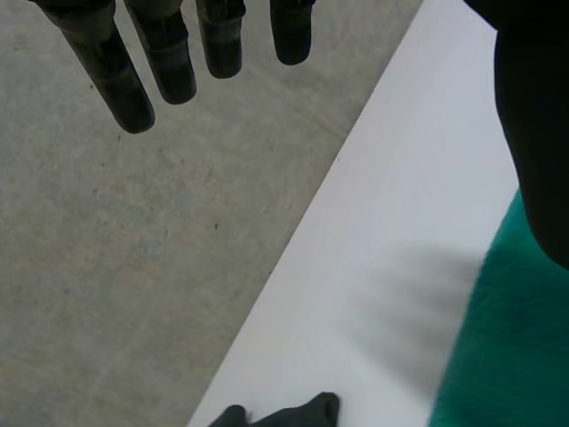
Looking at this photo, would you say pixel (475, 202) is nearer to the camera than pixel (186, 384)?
yes

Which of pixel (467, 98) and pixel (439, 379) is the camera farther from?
pixel (467, 98)

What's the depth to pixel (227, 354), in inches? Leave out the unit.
23.8

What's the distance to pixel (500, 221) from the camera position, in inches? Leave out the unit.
10.2

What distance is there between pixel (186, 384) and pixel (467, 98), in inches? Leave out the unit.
19.4

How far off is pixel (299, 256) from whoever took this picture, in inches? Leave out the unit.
21.6

